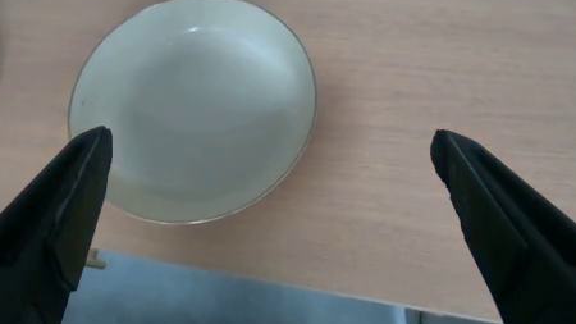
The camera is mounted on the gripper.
Could you estimate how far point (374, 319) is from the camera (centimeters)? Don't use digits. -> Ninety-five centimetres
Can you tell how much farther the camera is from point (71, 323) than from point (325, 118) (centimeters)? Don't use digits. -> Seventy centimetres
please estimate depth for point (69, 13)
Answer in centimeters. Don't use digits. -> Twenty-eight centimetres
From this vantage point, how far off is point (266, 146) (centimeters)? Don't use digits. -> Twenty-four centimetres
the depth at point (257, 123) (centimeters)? Don't use digits. -> Twenty-five centimetres
